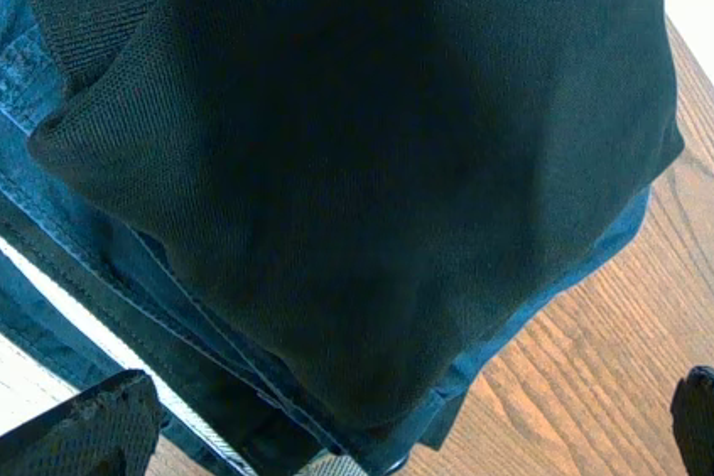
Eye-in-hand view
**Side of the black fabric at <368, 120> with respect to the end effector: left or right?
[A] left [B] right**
A

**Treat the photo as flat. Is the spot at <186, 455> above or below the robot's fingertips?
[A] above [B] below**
B

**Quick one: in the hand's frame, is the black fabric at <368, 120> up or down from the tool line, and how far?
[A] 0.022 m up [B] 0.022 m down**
A

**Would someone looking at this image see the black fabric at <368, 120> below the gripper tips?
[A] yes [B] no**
B

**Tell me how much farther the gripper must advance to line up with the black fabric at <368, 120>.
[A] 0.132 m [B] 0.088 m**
B

